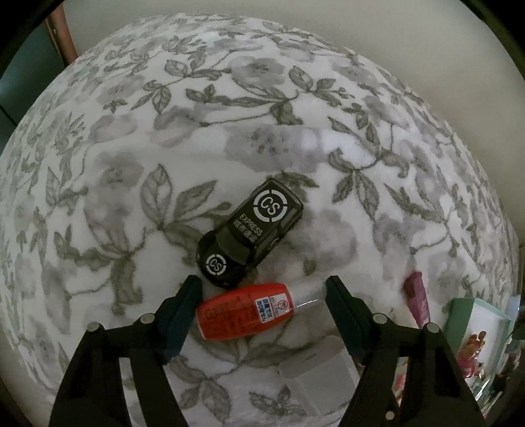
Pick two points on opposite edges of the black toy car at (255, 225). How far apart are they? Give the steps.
Actual size ≈ 6.8 cm
Edge pixels: (204, 275), (290, 191)
Apparent size = √((290 − 204)² + (275 − 191)²) = 120 px
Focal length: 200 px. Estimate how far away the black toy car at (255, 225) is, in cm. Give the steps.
Distance = focal length × actual size / apparent size = 200 × 6.8 / 120 = 11.3 cm
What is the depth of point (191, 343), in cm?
10.7
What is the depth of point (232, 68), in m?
0.170
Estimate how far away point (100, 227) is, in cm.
11.7
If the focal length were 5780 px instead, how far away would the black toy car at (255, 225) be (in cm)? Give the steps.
Distance = focal length × actual size / apparent size = 5780 × 6.8 / 120 = 327.5 cm
